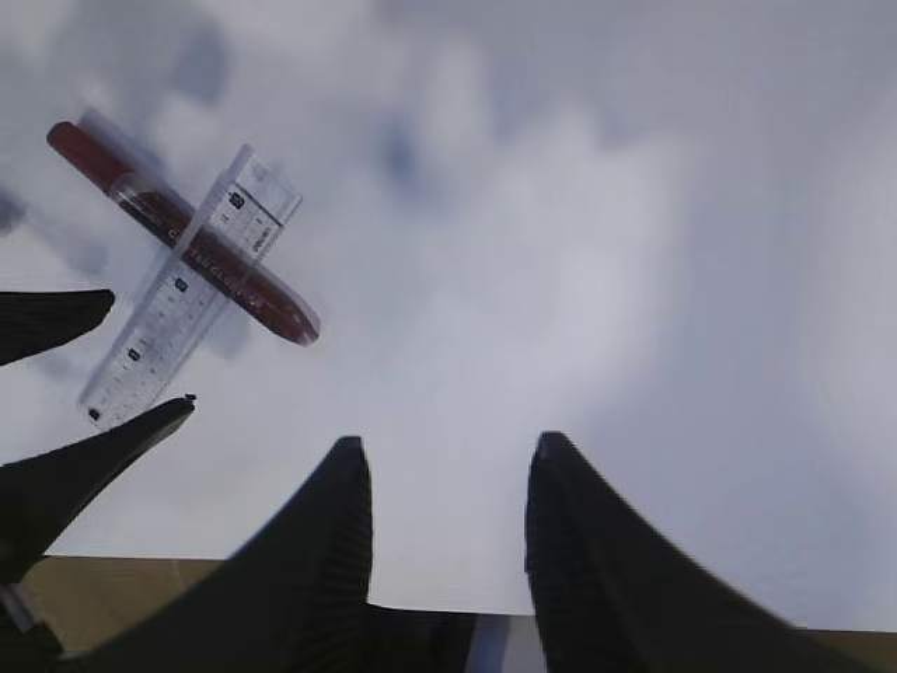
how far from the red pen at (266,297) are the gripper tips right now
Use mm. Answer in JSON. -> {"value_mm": 170}
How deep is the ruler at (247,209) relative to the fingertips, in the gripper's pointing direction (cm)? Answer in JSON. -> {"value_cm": 14.5}
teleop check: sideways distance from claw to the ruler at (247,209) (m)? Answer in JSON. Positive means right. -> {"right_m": -0.069}
